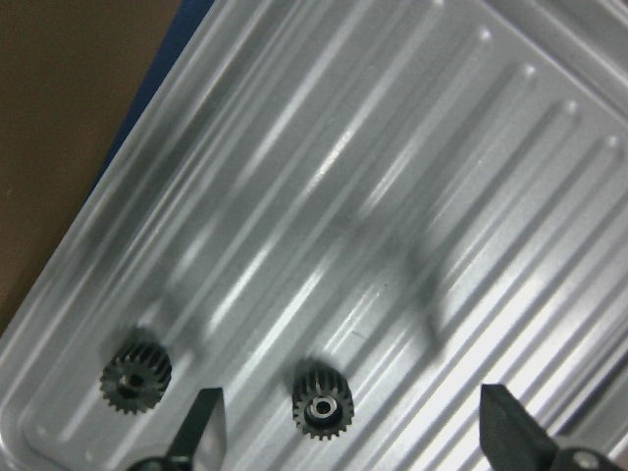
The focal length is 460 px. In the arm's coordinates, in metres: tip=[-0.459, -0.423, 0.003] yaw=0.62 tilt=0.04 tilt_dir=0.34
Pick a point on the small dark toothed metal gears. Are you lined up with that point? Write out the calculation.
Small dark toothed metal gears: pixel (321, 402)
Spot straight below the gripper: (349, 399)
Gap right in the image ≈ -0.010 m
Gap up in the image ≈ -0.002 m
Image right, in the arm's axes = (cos(yaw), sin(yaw)) = (cos(0.62), sin(0.62)) = (0.814, 0.581)
Image up, in the arm's axes = (-sin(yaw), cos(yaw)) = (-0.581, 0.814)
Move = gap right * image right + gap up * image up = -0.010 * (0.814, 0.581) + (-0.002) * (-0.581, 0.814) = (-0.007, -0.007) m
Target = tip + move = (-0.459, -0.423) + (-0.007, -0.007) = (-0.466, -0.430) m
Length of the move = sqrt((-0.007)^2 + (-0.007)^2) = 0.010 m
Lined up (within 0.02 m)? 0.010 < 0.02, so yes
